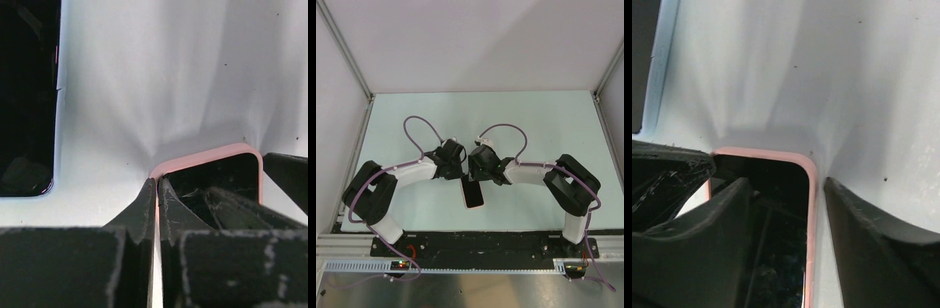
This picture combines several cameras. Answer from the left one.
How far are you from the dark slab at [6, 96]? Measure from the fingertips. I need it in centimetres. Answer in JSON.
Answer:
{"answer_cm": 9.0}
